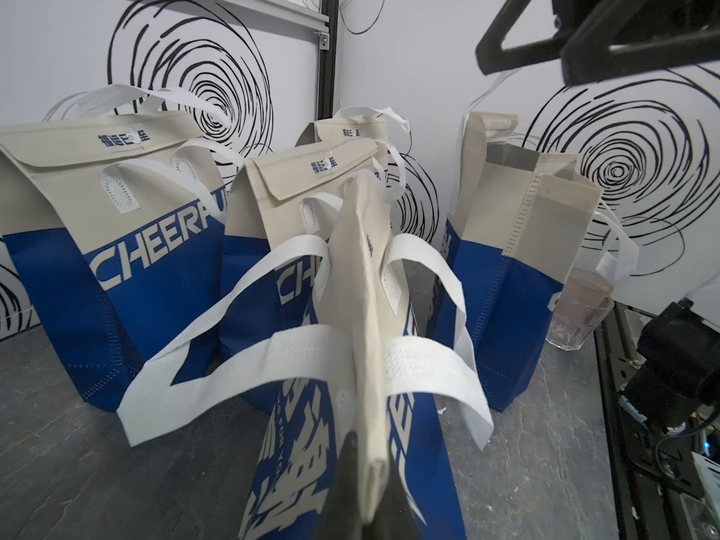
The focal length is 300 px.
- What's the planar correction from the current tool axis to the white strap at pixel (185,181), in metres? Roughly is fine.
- left: 0.18 m, then up: 0.03 m
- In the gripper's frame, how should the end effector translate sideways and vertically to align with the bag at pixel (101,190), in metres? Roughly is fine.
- left: 0.21 m, then up: 0.03 m
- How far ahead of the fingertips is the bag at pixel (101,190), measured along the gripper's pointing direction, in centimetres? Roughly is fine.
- approx. 19 cm
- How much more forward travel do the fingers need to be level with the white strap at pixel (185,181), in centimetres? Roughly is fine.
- approx. 25 cm
